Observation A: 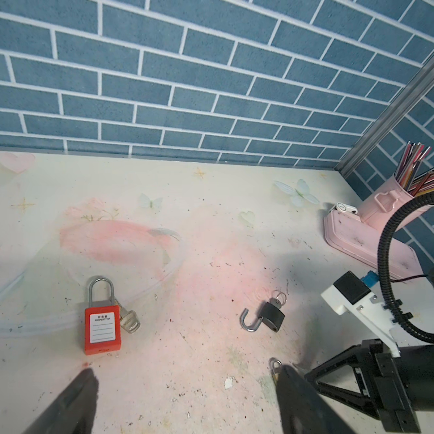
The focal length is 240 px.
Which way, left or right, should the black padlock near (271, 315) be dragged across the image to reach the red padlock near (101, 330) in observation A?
left
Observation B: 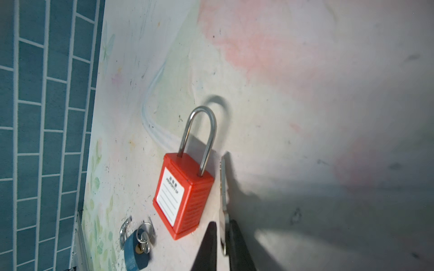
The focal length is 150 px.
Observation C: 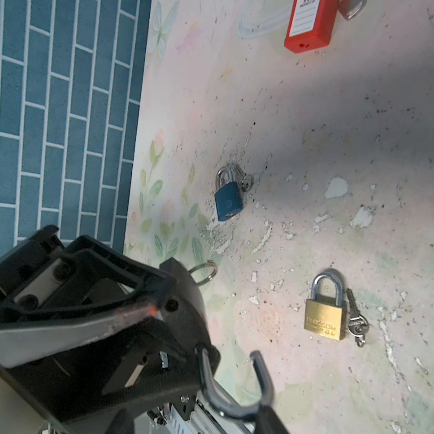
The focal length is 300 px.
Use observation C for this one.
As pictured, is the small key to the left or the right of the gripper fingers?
right
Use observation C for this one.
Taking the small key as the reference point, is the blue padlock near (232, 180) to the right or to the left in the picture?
left
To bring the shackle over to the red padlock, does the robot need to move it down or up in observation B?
down
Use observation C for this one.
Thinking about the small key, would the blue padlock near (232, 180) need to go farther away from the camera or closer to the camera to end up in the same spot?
closer
